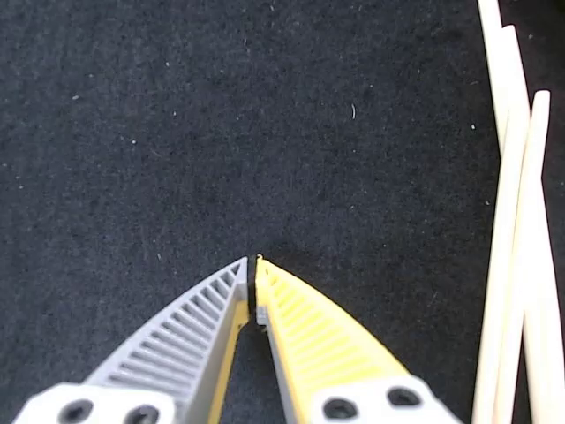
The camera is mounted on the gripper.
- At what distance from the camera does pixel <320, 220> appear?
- 13.7 centimeters, roughly.
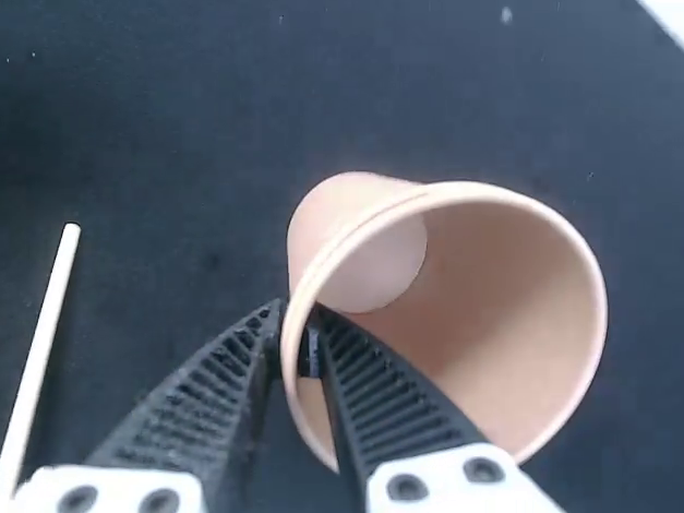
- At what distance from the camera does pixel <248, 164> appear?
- 23.7 centimeters, roughly.
